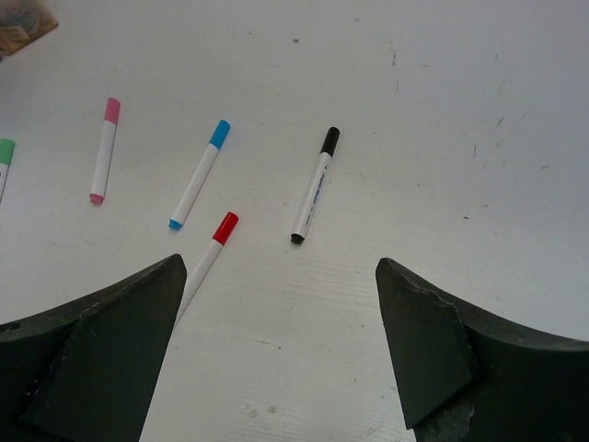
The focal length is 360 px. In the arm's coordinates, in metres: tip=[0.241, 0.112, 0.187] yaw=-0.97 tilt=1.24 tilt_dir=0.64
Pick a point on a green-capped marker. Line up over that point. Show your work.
Green-capped marker: pixel (6, 145)
Where the gripper would land: (309, 315)
Offset right in the picture ≈ -0.332 m
Offset up in the picture ≈ 0.183 m
Picture right, in the arm's axes = (cos(yaw), sin(yaw)) = (cos(-0.97), sin(-0.97)) = (0.565, -0.825)
Picture up, in the arm's axes = (-sin(yaw), cos(yaw)) = (0.825, 0.565)
Move = offset right × picture right + offset up × picture up = -0.332 × (0.565, -0.825) + 0.183 × (0.825, 0.565) = (-0.037, 0.377) m
Target = tip + move = (0.241, 0.112) + (-0.037, 0.377) = (0.204, 0.489) m
Length of the move = √((-0.037)² + 0.377²) = 0.379 m
Lined up before the move (within 0.02 m)? 0.379 ≥ 0.02, so no
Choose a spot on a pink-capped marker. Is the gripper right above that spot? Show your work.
Pink-capped marker: pixel (113, 106)
Where the gripper would land: (309, 315)
Offset right in the picture ≈ -0.214 m
Offset up in the picture ≈ 0.224 m
Picture right, in the arm's axes = (cos(yaw), sin(yaw)) = (cos(-0.97), sin(-0.97)) = (0.565, -0.825)
Picture up, in the arm's axes = (-sin(yaw), cos(yaw)) = (0.825, 0.565)
Move = offset right × picture right + offset up × picture up = -0.214 × (0.565, -0.825) + 0.224 × (0.825, 0.565) = (0.064, 0.303) m
Target = tip + move = (0.241, 0.112) + (0.064, 0.303) = (0.305, 0.415) m
Length of the move = √(0.064² + 0.303²) = 0.310 m
Lined up (within 0.02 m)? 0.310 ≥ 0.02, so no
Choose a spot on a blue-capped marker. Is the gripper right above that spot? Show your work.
Blue-capped marker: pixel (177, 221)
Where the gripper would land: (309, 315)
Offset right in the picture ≈ -0.125 m
Offset up in the picture ≈ 0.085 m
Picture right, in the arm's axes = (cos(yaw), sin(yaw)) = (cos(-0.97), sin(-0.97)) = (0.565, -0.825)
Picture up, in the arm's axes = (-sin(yaw), cos(yaw)) = (0.825, 0.565)
Move = offset right × picture right + offset up × picture up = -0.125 × (0.565, -0.825) + 0.085 × (0.825, 0.565) = (0.000, 0.151) m
Target = tip + move = (0.241, 0.112) + (0.000, 0.151) = (0.241, 0.263) m
Length of the move = √(0.000² + 0.151²) = 0.151 m
Lined up (within 0.02 m)? 0.151 ≥ 0.02, so no
